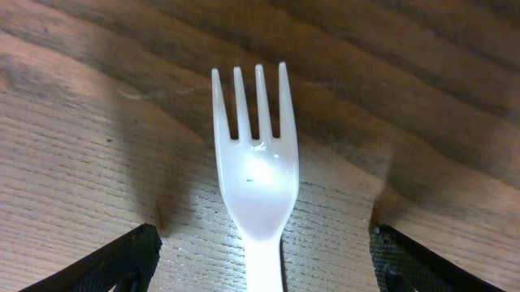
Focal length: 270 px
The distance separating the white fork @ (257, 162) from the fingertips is 32mm.
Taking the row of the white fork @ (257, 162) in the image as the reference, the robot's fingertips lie below it.
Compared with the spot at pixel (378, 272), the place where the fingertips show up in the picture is higher.
